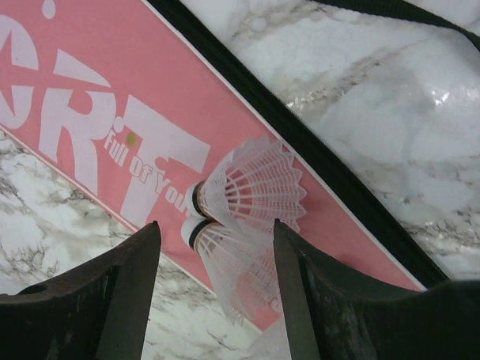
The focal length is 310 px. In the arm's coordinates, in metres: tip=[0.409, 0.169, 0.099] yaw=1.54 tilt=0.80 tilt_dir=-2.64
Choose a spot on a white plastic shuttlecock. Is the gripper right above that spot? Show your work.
White plastic shuttlecock: at (273, 353)
Where the gripper would land: (260, 203)
Gap right in the picture ≈ 0.001 m
Gap up in the picture ≈ -0.130 m
Picture right, in the arm's axes = (cos(yaw), sin(yaw)) = (cos(1.54), sin(1.54)) = (0.031, 1.000)
Picture up, in the arm's axes = (-sin(yaw), cos(yaw)) = (-1.000, 0.031)
Move = gap right * picture right + gap up * picture up = 0.001 * (0.031, 1.000) + (-0.130) * (-1.000, 0.031) = (0.130, -0.003) m
Goal = tip + move = (0.409, 0.169) + (0.130, -0.003) = (0.539, 0.166) m
Distance to move = sqrt(0.130^2 + (-0.003)^2) = 0.130 m
Lined up (within 0.02 m)? 0.130 >= 0.02, so no
